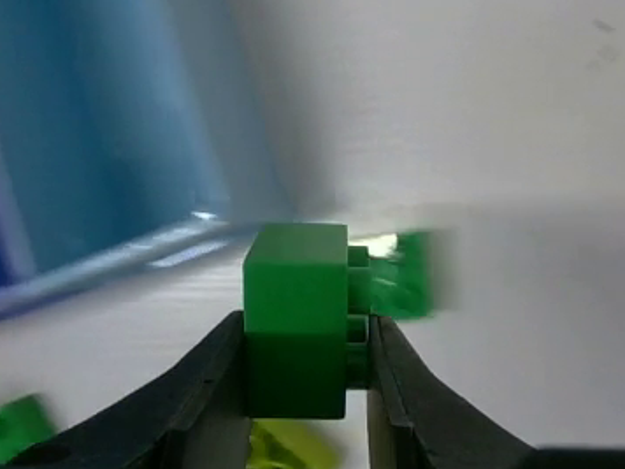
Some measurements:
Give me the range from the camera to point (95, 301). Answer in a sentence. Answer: The distance from the camera to point (95, 301) is 30.0 cm.
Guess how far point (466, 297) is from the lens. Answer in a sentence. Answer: The depth at point (466, 297) is 25.5 cm.
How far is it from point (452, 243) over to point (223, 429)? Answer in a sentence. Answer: distance from point (452, 243) to point (223, 429) is roughly 16.9 cm
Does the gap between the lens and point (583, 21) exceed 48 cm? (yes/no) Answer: No.
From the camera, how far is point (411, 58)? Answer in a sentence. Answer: The range from the camera to point (411, 58) is 25.9 cm.
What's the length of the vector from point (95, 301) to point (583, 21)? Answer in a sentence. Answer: The 3D distance between point (95, 301) and point (583, 21) comes to 22.5 cm.
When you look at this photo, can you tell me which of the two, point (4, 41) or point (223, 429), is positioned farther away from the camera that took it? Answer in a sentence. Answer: Out of point (4, 41) and point (223, 429), the one further from the camera is point (4, 41).
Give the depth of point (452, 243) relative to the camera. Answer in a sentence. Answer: The depth of point (452, 243) is 25.6 cm.
